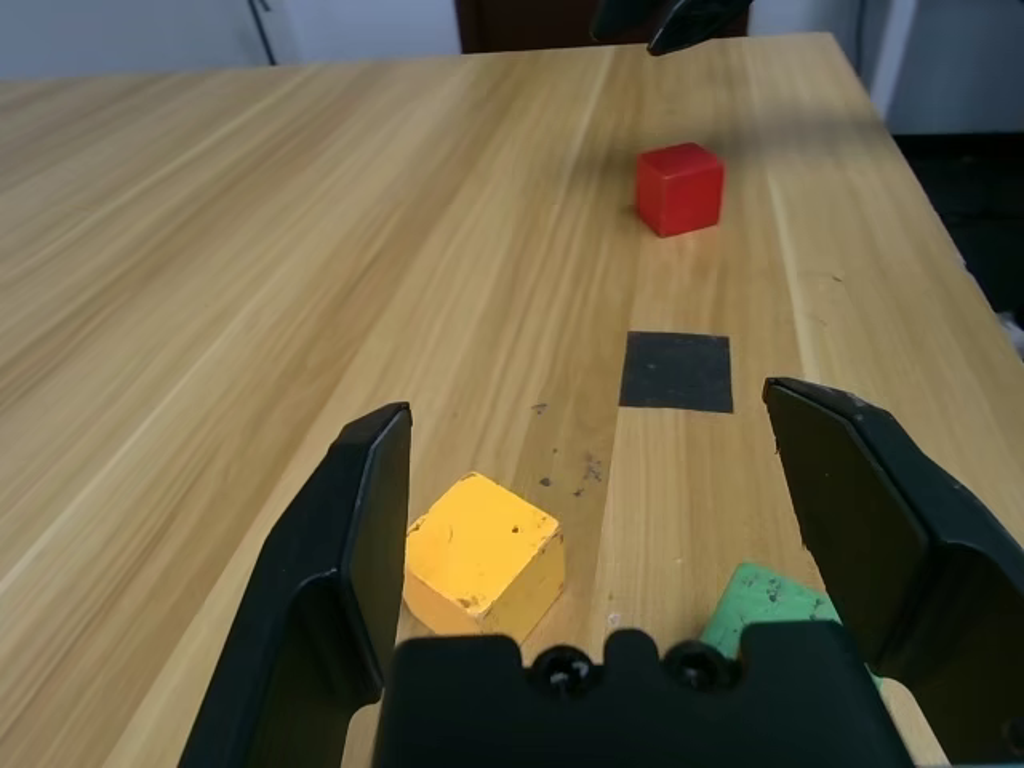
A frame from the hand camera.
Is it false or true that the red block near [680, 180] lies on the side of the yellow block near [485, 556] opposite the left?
true
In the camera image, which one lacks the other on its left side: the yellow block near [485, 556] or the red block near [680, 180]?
the yellow block
